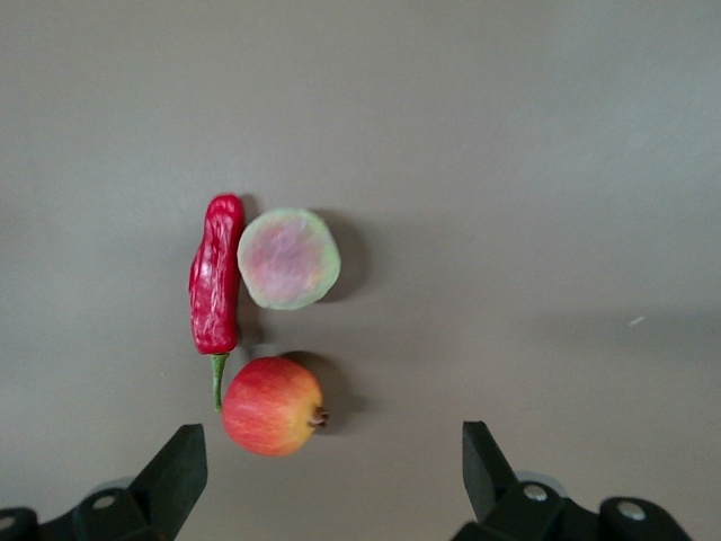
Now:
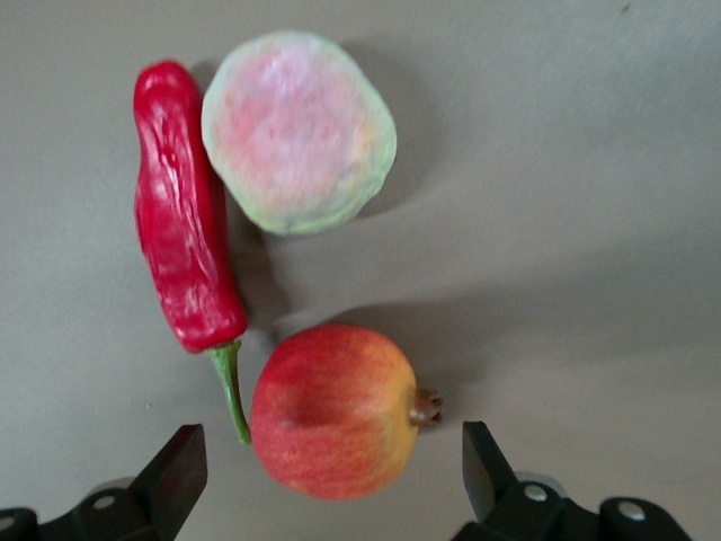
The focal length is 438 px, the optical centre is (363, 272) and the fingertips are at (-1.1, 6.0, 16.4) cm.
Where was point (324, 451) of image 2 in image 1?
[257, 425]
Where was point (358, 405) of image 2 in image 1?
[281, 406]
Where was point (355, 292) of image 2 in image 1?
[302, 342]
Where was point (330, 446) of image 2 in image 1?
[260, 424]
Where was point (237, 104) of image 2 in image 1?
[257, 248]
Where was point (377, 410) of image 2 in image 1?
[290, 412]
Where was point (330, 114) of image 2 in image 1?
[300, 264]
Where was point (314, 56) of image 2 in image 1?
[300, 234]
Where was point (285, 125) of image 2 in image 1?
[277, 265]
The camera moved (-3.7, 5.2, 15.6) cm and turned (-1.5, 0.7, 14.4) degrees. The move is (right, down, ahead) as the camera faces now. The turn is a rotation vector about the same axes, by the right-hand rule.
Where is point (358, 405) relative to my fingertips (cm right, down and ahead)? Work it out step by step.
Match in image 1: (281, 406)
Lens distortion: small
With the camera's turn undone = (281, 406) rotated by (1.5, -0.7, -14.4) degrees = (310, 411)
Parallax in x = 310 - 358 = -48 px
Pixels from centre = 310 - 363 = -53 px
Depth = (focal length × move right - pixels from centre × move ahead) / parallax = (438 × (-3.7) - (-53) × 15.6) / (-48) = (-1620.6 - (-826.8)) / (-48) = -793.8 / (-48) = 16.5 cm
Right of the camera = (x - centre x) × depth / focal length = (358 - 363) × 16.5 / 438 = -0.2 cm
Down from the camera = (y - centre y) × depth / focal length = (405 - 272) × 16.5 / 438 = 5.0 cm
From the fingertips = (right, down, depth) - fingertips = (-0.2, 5.0, 16.5) - (-1.1, 6.0, 16.4) = (0.9, -1.0, 0.1) cm
Between the fingers? yes
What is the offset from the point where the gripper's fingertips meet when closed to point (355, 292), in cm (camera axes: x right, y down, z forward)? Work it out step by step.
Match in image 1: (302, 342)
Lens distortion: small
With the camera's turn undone = (302, 342) rotated by (1.5, -0.7, -14.4) degrees = (315, 344)
Parallax in y = 344 - 292 = 52 px
Pixels from centre = 344 - 272 = 72 px
Depth = (focal length × move down - pixels from centre × move ahead) / parallax = (438 × 5.2 - 72 × 15.6) / 52 = (2277.6 - 1123.2) / 52 = 1154.4 / 52 = 22.2 cm
Right of the camera = (x - centre x) × depth / focal length = (355 - 363) × 22.2 / 438 = -0.4 cm
Down from the camera = (y - centre y) × depth / focal length = (292 - 272) × 22.2 / 438 = 1.0 cm
From the fingertips = (right, down, depth) - fingertips = (-0.4, 1.0, 22.2) - (-1.1, 6.0, 16.4) = (0.7, -5.0, 5.8) cm
Between the fingers? no
